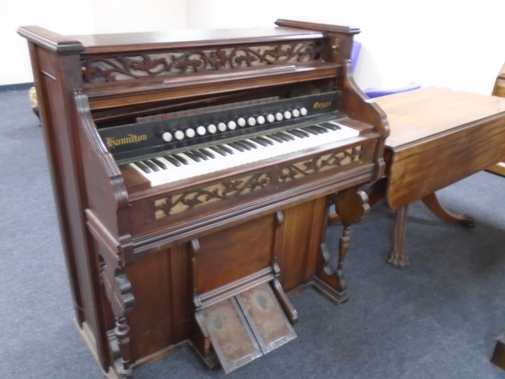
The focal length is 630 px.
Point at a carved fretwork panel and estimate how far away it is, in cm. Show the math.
Pixel: (195, 61)
Opposite edges: (84, 71), (319, 49)
Size in pixels = √((319 − 84)² + (71 − 49)²) = 236 px
Real size ≈ 84.3 cm
Distance = focal length × real size / size in pixels = 630 × 84.3 / 236 = 225.0 cm
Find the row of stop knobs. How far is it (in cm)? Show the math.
Pixel: (232, 124)
Opposite edges: (161, 138), (306, 111)
Size in pixels = √((306 − 161)² + (138 − 111)²) = 147 px
Real size ≈ 54.7 cm
Distance = focal length × real size / size in pixels = 630 × 54.7 / 147 = 234.4 cm
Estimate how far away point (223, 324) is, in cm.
269.9
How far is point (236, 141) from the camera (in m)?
2.331
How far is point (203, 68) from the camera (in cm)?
226.2
